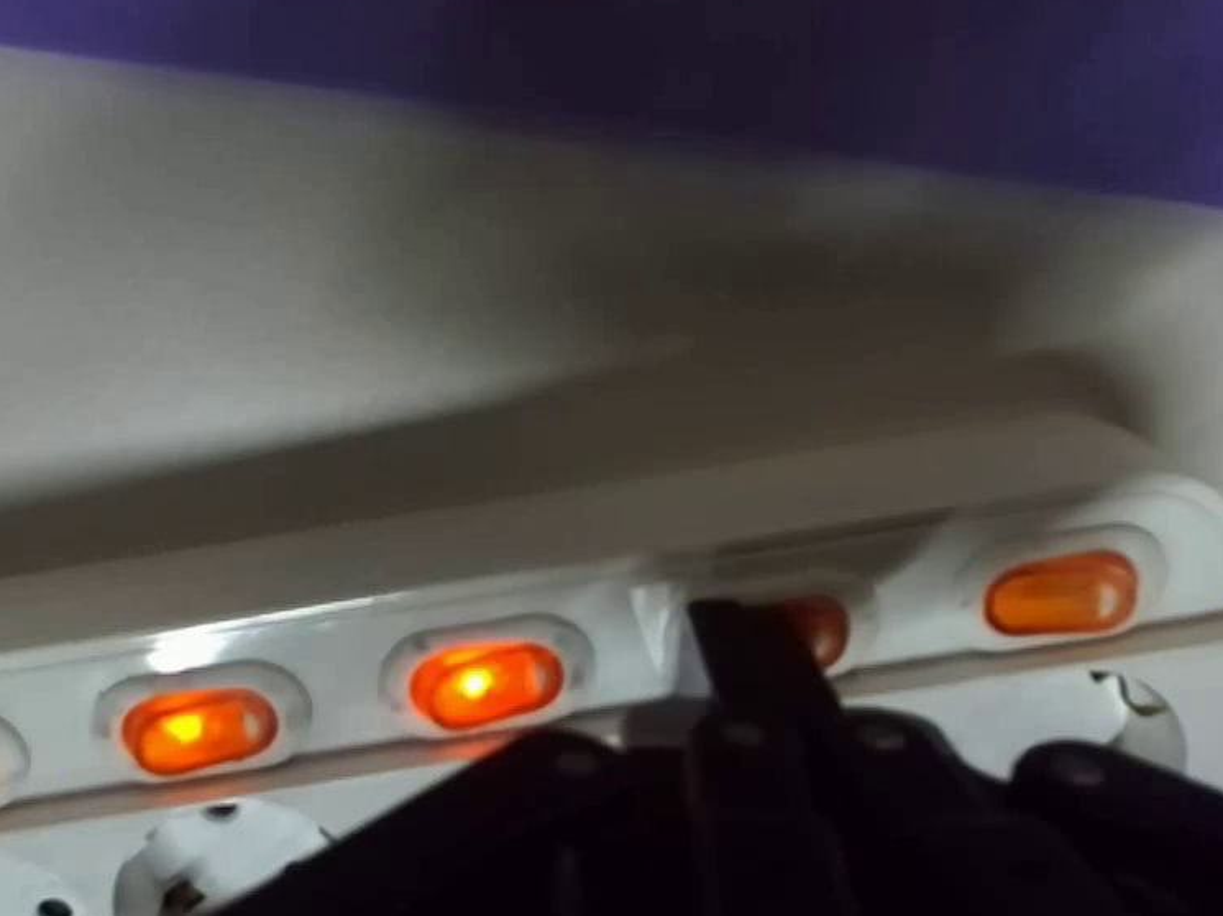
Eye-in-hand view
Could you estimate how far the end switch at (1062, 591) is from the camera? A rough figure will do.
Its depth is about 7 in.
